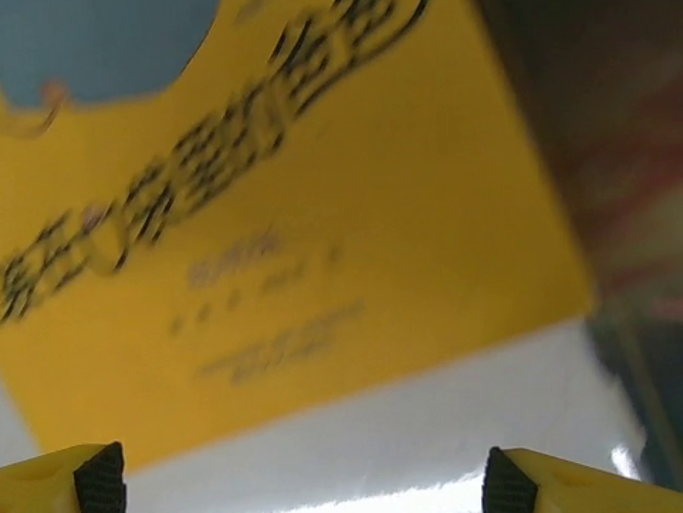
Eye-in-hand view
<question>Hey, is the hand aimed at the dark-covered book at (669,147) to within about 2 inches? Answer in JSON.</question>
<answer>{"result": false}</answer>
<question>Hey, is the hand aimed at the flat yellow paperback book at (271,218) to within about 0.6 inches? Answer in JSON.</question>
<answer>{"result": false}</answer>
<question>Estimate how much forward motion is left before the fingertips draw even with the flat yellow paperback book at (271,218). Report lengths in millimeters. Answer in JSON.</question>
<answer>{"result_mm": 49}</answer>
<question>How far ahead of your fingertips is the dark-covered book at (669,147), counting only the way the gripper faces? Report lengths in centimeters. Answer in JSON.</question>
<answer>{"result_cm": 4.9}</answer>
